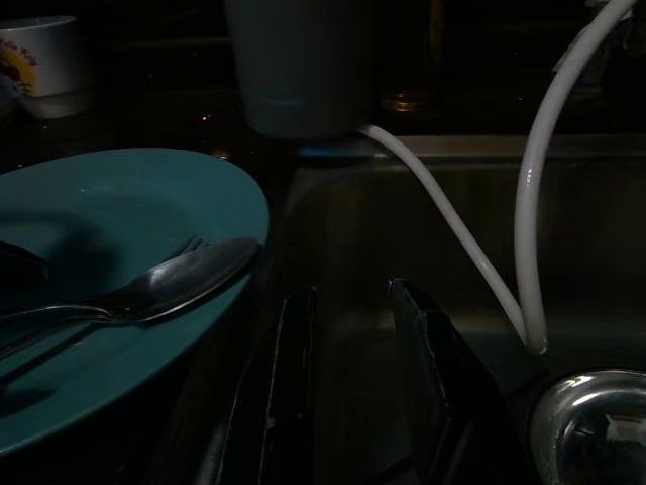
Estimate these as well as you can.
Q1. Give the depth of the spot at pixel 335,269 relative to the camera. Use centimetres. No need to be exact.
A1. 37 cm

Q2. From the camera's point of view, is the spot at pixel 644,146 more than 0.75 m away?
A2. Nope

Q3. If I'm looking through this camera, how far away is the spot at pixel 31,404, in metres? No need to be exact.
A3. 0.13 m

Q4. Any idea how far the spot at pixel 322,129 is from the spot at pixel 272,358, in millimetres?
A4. 269 mm

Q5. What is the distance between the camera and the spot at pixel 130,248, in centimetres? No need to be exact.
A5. 22 cm

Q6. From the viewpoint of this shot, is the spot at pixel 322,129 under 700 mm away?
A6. Yep

